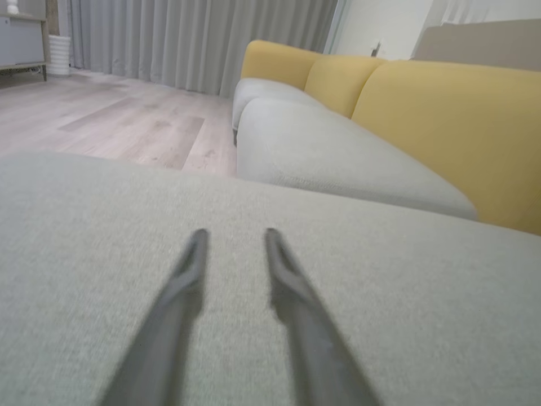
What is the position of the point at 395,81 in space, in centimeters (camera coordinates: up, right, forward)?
(53.5, 54.5, 130.0)

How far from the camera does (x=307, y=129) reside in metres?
0.921

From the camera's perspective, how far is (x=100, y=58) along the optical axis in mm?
3008

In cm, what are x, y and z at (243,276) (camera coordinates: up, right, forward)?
(-6.1, -2.3, 22.5)

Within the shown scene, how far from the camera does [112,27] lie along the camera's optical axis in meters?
2.905

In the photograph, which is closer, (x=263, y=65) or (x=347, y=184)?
(x=347, y=184)

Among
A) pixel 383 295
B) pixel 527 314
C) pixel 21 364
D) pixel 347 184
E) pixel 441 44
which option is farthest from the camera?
pixel 441 44

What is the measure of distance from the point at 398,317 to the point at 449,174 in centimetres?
81.6

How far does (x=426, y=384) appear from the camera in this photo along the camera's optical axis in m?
0.186

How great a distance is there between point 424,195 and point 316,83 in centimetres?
191.4

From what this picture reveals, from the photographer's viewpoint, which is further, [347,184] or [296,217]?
[347,184]

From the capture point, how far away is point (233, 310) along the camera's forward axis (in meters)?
0.193

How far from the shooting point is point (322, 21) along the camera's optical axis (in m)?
3.240

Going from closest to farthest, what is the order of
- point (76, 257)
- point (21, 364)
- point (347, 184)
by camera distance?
point (21, 364) < point (76, 257) < point (347, 184)

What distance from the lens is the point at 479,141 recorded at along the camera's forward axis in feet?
2.718

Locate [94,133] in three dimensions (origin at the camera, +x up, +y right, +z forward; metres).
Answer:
(0.379, -0.950, 1.398)

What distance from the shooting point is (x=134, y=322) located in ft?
0.539

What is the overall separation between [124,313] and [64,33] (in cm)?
375.3

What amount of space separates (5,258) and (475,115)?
1079 mm

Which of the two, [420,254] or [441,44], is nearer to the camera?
[420,254]

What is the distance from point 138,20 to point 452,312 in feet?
12.366

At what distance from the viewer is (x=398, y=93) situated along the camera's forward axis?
1.258 metres

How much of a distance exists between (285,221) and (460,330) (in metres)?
0.183
